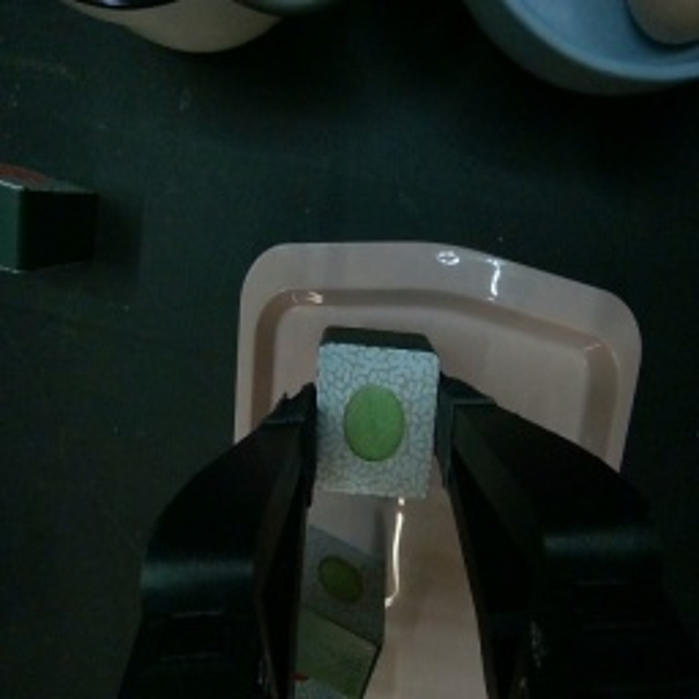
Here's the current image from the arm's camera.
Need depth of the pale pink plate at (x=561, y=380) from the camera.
approximately 16.4 cm
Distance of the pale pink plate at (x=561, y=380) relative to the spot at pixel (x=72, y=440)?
approximately 20.8 cm
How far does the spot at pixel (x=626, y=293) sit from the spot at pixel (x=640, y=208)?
approximately 2.3 cm
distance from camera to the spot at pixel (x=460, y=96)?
approximately 15.4 cm
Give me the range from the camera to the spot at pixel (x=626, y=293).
approximately 15.9 cm
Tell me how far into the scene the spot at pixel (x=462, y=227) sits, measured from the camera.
approximately 16.0 cm
